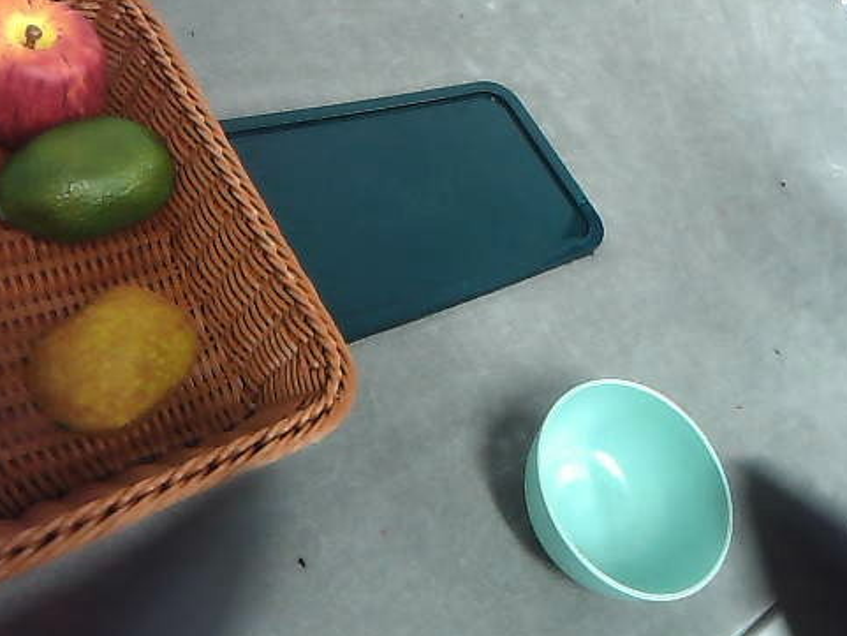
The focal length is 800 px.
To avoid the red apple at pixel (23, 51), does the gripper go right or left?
Right
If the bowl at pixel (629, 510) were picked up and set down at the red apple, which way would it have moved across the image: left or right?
Left
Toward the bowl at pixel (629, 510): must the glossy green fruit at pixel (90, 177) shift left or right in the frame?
Right
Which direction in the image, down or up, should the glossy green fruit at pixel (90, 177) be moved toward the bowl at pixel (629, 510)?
Down
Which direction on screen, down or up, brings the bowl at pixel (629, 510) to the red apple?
Up
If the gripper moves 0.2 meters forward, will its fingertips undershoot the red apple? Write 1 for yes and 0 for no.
1
